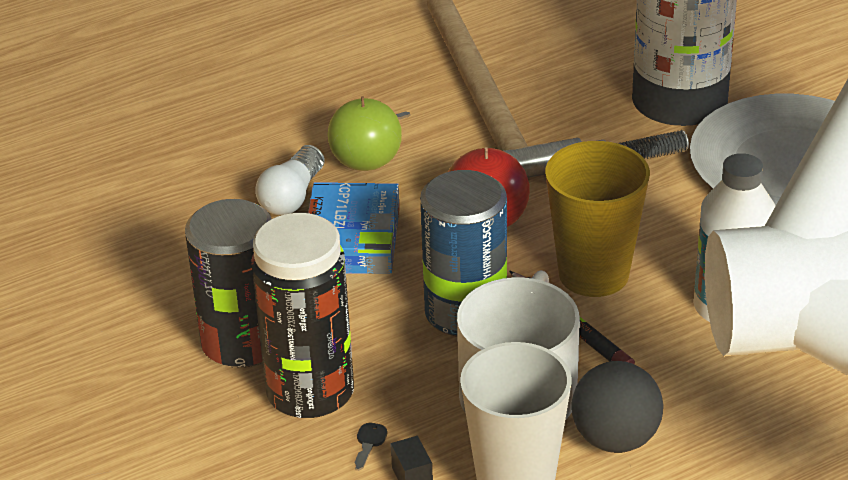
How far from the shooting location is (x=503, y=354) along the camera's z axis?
1.30m

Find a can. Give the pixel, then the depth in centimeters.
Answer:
(226,279), 139.0 centimeters

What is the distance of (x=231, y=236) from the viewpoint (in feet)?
4.54

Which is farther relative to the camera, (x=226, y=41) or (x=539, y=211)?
(x=226, y=41)

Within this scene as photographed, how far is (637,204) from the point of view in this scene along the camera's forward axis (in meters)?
1.45

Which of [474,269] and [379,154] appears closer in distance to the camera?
[474,269]

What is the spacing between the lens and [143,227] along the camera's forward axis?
159.4 centimetres

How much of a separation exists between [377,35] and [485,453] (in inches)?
25.42

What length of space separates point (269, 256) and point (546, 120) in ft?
1.50

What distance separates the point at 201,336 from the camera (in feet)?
4.76

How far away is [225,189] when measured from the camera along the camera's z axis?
64.26 inches

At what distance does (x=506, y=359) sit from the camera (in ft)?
4.28

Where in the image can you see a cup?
(596, 226)

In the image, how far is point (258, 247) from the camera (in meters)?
1.32

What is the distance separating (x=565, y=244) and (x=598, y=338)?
0.271ft

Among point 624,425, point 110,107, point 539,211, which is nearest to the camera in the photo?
point 624,425

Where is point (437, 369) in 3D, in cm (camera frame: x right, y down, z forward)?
(1.0, 10.1, 144.4)

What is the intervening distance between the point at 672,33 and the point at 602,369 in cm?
40.3

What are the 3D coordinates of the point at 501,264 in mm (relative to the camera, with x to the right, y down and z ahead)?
(60, 19, 1441)
